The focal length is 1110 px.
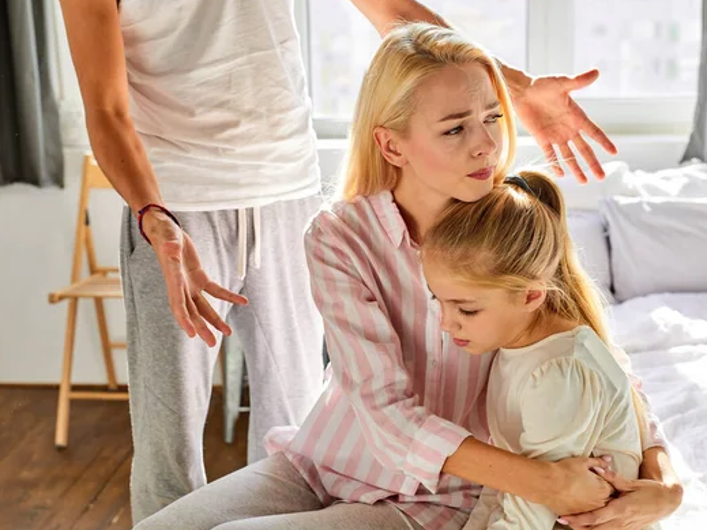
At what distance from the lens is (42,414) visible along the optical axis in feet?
13.1

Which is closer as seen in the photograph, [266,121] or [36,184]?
[266,121]

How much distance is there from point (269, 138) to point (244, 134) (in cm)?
5

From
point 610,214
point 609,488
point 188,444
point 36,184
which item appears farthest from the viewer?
point 36,184

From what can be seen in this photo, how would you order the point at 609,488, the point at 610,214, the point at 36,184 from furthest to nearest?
the point at 36,184 > the point at 610,214 > the point at 609,488

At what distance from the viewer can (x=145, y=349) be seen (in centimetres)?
180

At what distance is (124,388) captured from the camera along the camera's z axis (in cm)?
417

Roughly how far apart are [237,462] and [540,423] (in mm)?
2206

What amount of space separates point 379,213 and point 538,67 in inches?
98.0

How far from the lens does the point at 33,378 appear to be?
4.25 metres

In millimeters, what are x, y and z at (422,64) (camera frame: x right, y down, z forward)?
(98, -283, 1570)

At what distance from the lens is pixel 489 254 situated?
4.85ft

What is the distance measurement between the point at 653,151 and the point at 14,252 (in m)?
2.33

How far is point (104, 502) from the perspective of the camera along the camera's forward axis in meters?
3.24

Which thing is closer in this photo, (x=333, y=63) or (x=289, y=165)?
(x=289, y=165)

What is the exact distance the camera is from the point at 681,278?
10.4 ft

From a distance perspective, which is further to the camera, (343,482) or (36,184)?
(36,184)

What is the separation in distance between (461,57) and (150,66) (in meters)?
0.55

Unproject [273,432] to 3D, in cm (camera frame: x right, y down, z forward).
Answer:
(-13, 27, 178)

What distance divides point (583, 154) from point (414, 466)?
1.96ft

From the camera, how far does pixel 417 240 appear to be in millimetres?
1635

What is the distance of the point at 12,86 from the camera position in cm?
390

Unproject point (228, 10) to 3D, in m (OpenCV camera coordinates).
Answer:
(-0.20, -0.42, 1.81)
